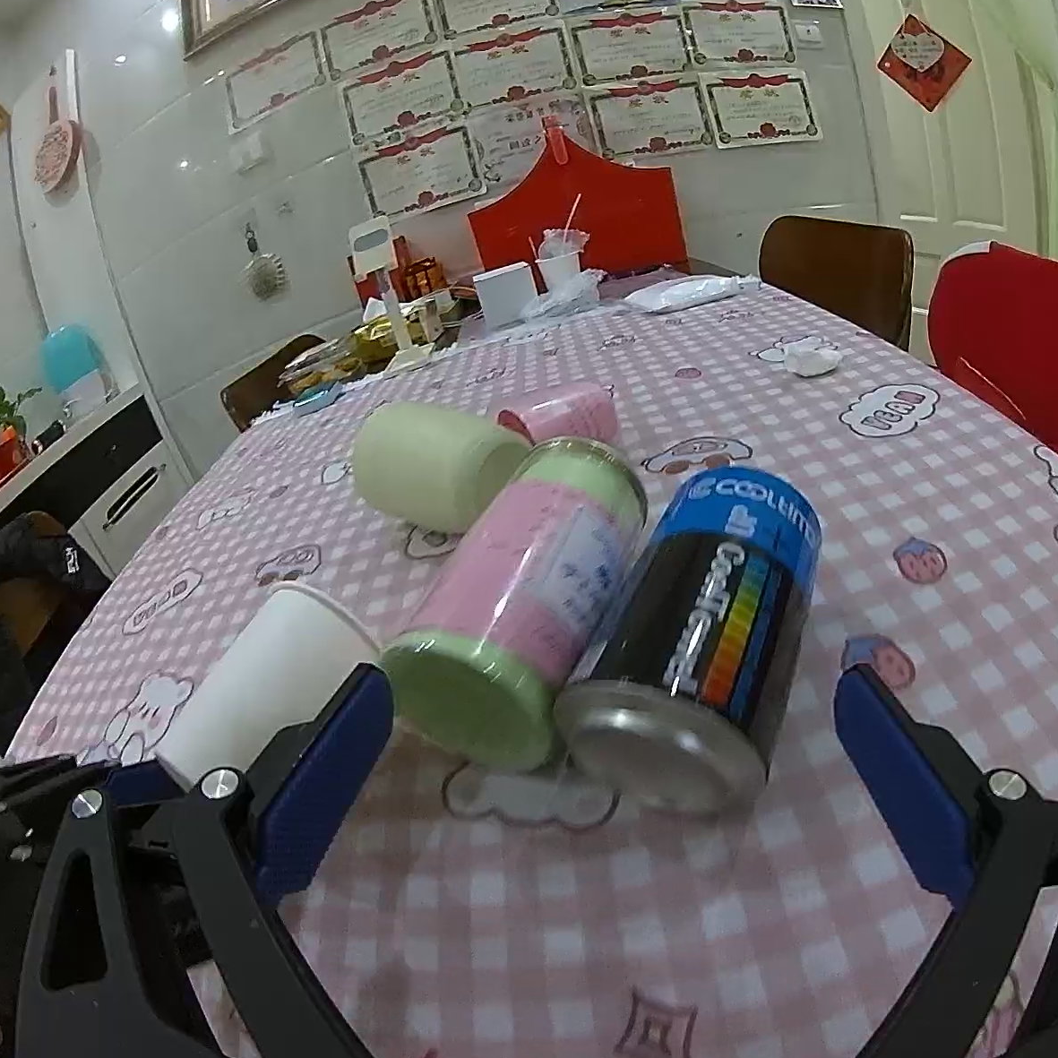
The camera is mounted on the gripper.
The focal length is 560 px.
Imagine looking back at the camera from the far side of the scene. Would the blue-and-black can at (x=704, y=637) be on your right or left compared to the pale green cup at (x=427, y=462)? left
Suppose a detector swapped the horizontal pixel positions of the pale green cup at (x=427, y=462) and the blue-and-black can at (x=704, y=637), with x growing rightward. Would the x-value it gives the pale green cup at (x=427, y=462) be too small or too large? too large
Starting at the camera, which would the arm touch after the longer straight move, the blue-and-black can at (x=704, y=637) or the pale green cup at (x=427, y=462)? the pale green cup
